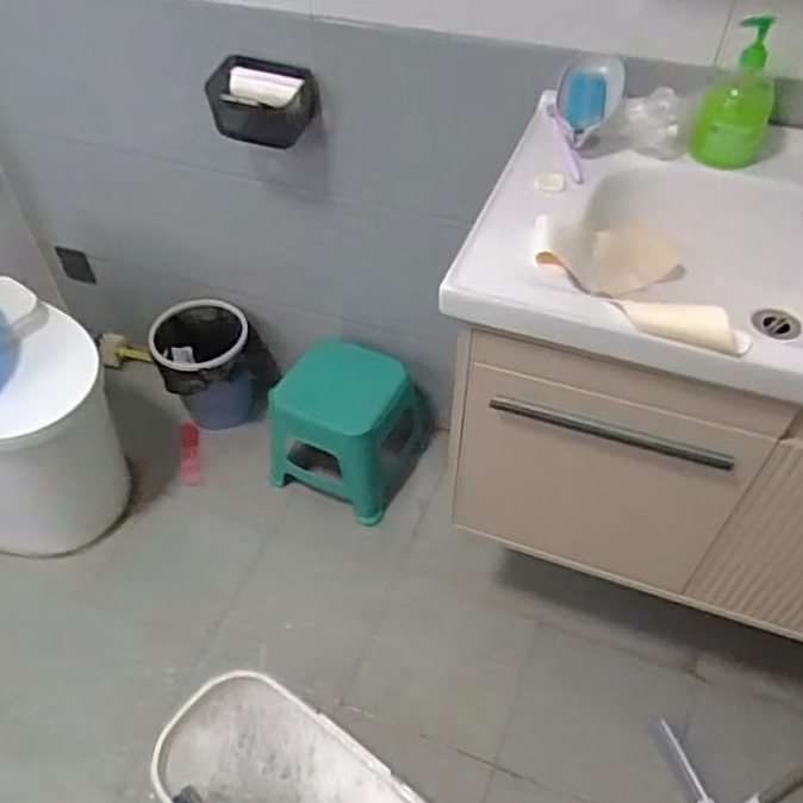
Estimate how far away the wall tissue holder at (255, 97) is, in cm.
115.2
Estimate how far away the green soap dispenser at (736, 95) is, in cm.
87.6
